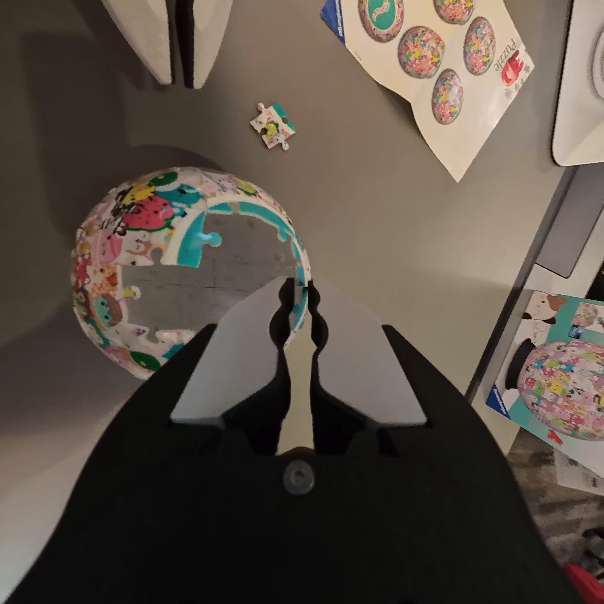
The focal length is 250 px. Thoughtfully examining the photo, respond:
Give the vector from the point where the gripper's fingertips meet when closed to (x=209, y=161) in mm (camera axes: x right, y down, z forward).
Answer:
(-74, -104, 63)

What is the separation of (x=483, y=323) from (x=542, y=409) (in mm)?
133

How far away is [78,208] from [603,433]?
0.563m

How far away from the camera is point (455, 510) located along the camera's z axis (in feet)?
0.148

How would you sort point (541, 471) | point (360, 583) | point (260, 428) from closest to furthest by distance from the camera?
1. point (360, 583)
2. point (260, 428)
3. point (541, 471)

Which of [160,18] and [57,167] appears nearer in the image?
[160,18]

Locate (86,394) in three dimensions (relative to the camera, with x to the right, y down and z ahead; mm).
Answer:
(-185, 79, 217)

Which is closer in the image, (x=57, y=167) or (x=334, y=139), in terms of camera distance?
(x=57, y=167)

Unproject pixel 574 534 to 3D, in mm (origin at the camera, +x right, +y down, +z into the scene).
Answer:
(2767, 2362, 2570)

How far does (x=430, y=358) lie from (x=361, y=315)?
0.295 m

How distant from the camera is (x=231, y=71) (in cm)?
19.6

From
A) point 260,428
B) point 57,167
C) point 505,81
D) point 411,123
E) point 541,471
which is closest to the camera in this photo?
point 260,428

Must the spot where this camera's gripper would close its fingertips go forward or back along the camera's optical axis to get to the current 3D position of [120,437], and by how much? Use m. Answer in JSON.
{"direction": "back", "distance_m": 0.084}

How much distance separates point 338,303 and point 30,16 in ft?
0.850

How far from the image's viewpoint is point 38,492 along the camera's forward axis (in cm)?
22.3

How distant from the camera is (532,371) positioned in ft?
1.178

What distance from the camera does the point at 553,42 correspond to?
0.923 ft

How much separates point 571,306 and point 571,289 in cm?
10.7

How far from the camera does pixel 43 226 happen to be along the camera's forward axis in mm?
182

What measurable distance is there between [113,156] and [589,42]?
1.695 ft

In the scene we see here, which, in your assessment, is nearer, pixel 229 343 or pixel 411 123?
pixel 229 343

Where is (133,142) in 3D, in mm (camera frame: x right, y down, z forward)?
(-124, -118, 187)

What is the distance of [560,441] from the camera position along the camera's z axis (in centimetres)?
32.0

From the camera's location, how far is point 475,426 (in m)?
0.062

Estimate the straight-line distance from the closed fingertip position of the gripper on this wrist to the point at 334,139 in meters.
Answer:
0.168

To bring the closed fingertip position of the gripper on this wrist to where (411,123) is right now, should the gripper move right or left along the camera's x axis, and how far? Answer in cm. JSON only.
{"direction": "right", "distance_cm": 11.0}

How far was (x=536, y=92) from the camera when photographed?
0.954 ft
